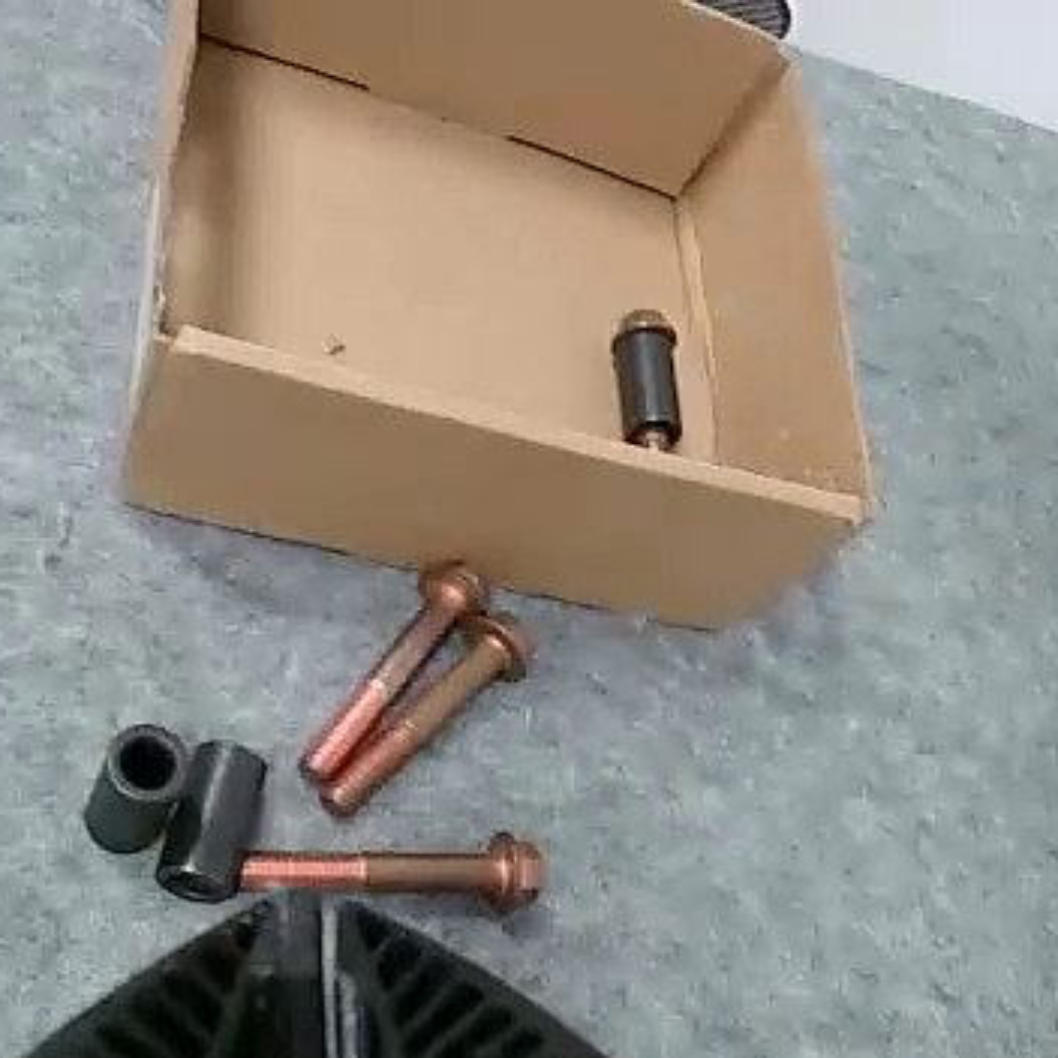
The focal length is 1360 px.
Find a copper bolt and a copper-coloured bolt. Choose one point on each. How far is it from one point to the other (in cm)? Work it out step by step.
Copper bolt: pixel (509, 876), depth ≈ 31.3 cm
Copper-coloured bolt: pixel (455, 590), depth ≈ 34.3 cm
Offset across the image ≈ 6.9 cm
Depth offset = 34.3 - 31.3 = 3.0 cm
Distance = √(offset across the image² + depth offset²) = √(6.9² + 3.0²) = 7.5 cm
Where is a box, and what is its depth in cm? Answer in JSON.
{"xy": [422, 193], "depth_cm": 41.6}
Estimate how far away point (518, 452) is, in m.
0.31
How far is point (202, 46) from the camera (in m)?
0.41
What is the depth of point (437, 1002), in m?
0.12
